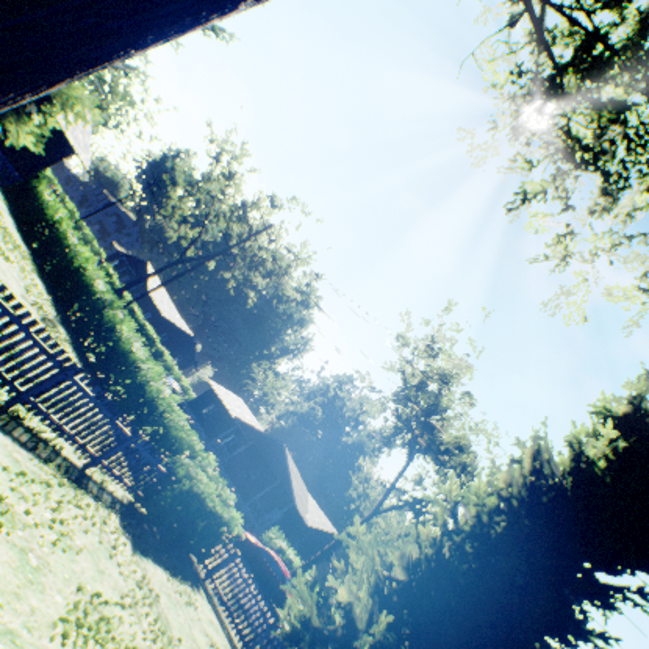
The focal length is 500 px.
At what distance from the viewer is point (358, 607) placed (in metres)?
9.98

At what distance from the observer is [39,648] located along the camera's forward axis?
16.9 feet

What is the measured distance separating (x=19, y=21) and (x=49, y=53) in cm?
32

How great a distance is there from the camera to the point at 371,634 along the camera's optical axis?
1021 centimetres

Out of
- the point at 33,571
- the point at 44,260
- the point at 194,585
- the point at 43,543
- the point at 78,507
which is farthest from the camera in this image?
the point at 44,260

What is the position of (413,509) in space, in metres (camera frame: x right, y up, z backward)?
(5.91, -12.33, -31.46)

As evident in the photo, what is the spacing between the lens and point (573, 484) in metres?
12.3

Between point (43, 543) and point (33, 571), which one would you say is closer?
point (33, 571)

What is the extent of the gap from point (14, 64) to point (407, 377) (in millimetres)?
36954

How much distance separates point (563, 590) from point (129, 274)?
76775 mm

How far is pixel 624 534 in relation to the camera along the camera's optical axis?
11.5m

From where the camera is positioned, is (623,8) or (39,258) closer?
(623,8)

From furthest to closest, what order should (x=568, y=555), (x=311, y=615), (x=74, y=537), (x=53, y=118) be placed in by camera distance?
(x=53, y=118), (x=311, y=615), (x=568, y=555), (x=74, y=537)

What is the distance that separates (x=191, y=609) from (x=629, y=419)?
1277 cm

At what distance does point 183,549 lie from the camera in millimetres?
14516

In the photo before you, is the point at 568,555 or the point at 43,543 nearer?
the point at 43,543

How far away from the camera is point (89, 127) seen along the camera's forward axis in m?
34.3

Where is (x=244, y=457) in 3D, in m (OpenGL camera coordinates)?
(-8.07, -13.91, -49.80)

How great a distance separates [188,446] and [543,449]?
1095 cm

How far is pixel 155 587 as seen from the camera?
32.7 ft

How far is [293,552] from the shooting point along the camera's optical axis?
109ft

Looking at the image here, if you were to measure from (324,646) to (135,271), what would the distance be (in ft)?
219

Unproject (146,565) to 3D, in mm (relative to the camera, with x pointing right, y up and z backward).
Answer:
(-3859, -5285, -10324)
